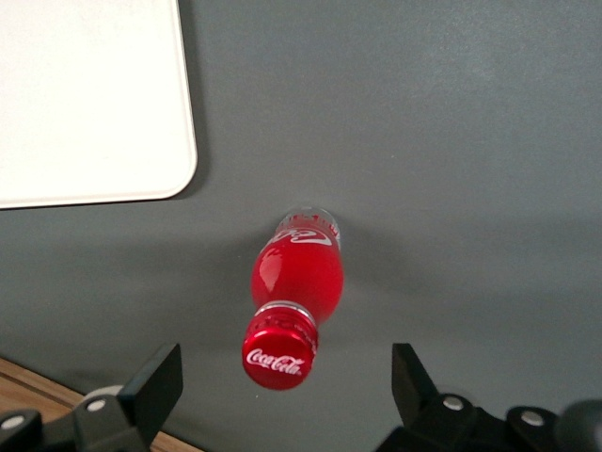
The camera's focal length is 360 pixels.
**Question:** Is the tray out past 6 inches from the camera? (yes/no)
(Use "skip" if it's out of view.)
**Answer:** Yes.

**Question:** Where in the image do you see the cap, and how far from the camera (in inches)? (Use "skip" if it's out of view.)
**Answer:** (279,358), 5.0 inches

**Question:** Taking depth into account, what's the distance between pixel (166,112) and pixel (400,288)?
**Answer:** 9.5 inches.

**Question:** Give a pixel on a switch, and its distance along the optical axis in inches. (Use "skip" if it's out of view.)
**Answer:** skip

